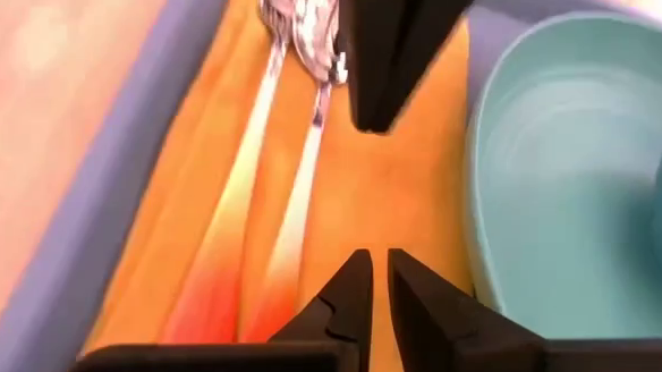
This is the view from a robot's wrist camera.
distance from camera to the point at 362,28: 8.7 centimetres.
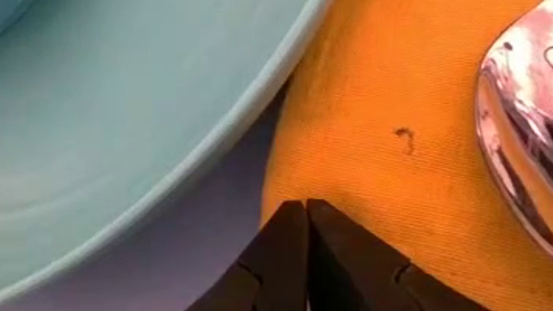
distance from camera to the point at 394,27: 11.6 centimetres.
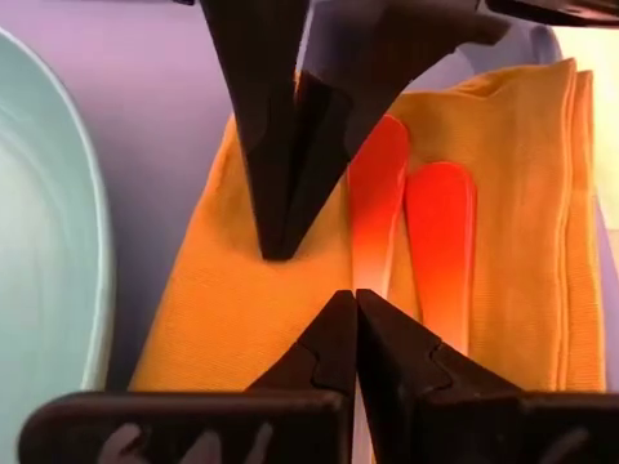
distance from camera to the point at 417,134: 13.7 centimetres.
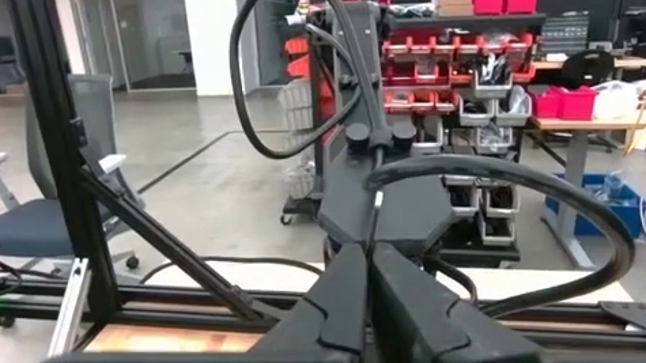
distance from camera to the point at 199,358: 3.5 centimetres.
